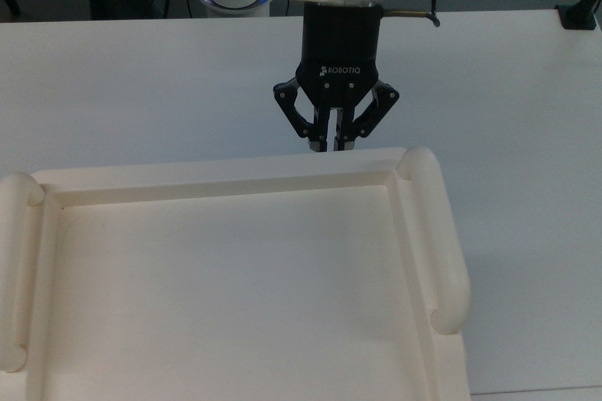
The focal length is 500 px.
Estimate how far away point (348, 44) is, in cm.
46.0
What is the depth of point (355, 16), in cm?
45.1
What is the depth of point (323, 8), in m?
0.456
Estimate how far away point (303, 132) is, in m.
0.519
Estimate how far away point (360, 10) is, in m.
0.449
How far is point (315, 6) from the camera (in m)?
0.479
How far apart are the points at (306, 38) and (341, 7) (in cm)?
6.0
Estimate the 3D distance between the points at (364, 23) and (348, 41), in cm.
2.2
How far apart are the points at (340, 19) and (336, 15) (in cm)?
0.5
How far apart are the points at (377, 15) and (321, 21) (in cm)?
5.4
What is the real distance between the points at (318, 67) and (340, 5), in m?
0.070
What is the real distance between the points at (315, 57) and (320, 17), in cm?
3.7
